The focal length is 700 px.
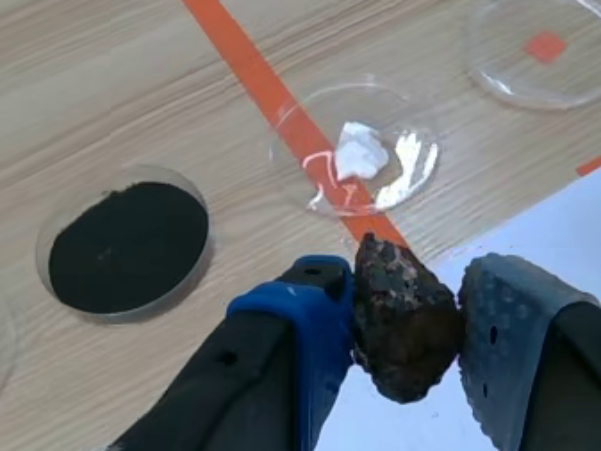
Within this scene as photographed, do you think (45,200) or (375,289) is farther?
(45,200)

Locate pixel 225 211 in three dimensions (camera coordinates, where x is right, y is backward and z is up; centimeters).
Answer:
(-3.8, -37.1, 0.7)

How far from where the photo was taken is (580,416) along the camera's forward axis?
10.0 centimetres

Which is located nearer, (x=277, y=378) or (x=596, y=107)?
(x=277, y=378)

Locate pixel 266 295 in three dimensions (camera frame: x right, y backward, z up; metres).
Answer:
(-0.006, -0.120, -0.012)

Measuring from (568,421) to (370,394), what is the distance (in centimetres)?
20.4

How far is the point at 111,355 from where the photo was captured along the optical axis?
0.332 metres

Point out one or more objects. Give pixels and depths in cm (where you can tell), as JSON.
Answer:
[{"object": "iron filings", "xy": [129, 241], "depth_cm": 36.4}, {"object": "mineral", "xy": [402, 328], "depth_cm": 13.6}, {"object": "shallow clear dish", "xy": [41, 254]}]

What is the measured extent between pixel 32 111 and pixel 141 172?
0.089 m

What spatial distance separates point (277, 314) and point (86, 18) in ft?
1.335

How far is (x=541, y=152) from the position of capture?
1.200 ft

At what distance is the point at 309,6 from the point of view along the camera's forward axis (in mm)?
451

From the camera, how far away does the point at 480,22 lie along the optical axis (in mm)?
424

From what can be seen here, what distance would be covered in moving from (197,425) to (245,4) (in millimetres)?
407

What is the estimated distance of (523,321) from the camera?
11.6 cm

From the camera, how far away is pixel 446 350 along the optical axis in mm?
140

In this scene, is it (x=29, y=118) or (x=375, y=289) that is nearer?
(x=375, y=289)

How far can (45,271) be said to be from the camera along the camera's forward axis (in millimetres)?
363
